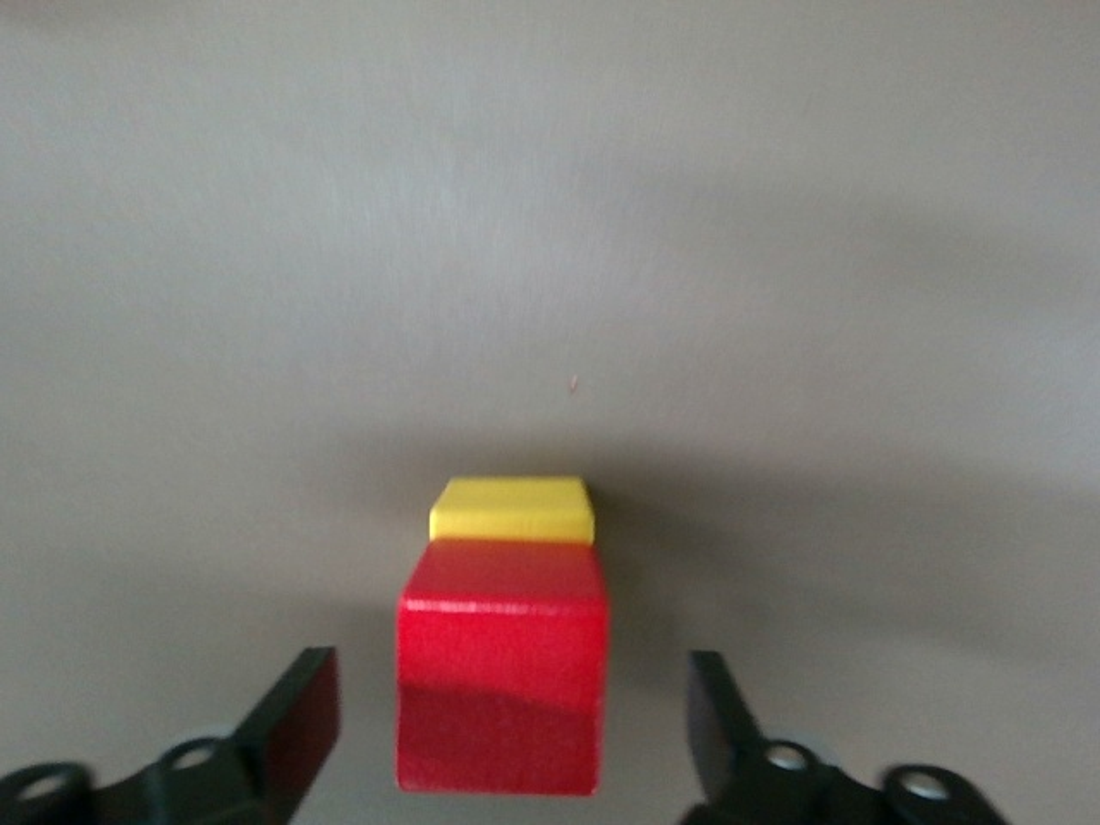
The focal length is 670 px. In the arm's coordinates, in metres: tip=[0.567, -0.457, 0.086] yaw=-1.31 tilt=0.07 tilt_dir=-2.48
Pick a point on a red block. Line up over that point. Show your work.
Red block: pixel (502, 619)
Spot straight below the gripper: (513, 671)
Offset right in the picture ≈ -0.001 m
Offset up in the picture ≈ 0.019 m
Picture right, in the arm's axes = (cos(yaw), sin(yaw)) = (cos(-1.31), sin(-1.31)) = (0.258, -0.966)
Picture up, in the arm's axes = (-sin(yaw), cos(yaw)) = (0.966, 0.258)
Move = offset right × picture right + offset up × picture up = -0.001 × (0.258, -0.966) + 0.019 × (0.966, 0.258) = (0.018, 0.006) m
New position = tip + move = (0.567, -0.457) + (0.018, 0.006) = (0.585, -0.451) m
Length of the move = √(0.018² + 0.006²) = 0.019 m
Lined up before the move (within 0.02 m)? 0.019 < 0.02, so yes
